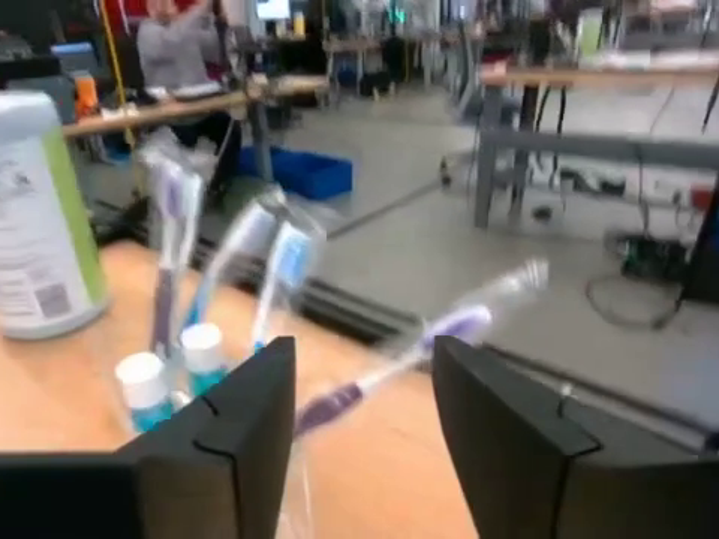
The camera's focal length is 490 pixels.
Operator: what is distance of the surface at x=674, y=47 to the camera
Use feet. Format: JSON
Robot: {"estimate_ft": 8.0}
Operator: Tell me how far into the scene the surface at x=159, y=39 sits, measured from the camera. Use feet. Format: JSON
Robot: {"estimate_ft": 8.7}
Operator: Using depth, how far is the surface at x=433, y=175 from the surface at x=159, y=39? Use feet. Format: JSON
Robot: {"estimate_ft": 6.6}
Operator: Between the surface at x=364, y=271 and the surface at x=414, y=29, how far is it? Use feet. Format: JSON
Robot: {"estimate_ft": 14.1}
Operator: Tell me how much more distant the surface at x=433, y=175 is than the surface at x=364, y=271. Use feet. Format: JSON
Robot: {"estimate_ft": 4.1}
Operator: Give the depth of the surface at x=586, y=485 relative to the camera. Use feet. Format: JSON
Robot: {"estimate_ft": 0.2}
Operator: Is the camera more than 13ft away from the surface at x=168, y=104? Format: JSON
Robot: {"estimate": false}
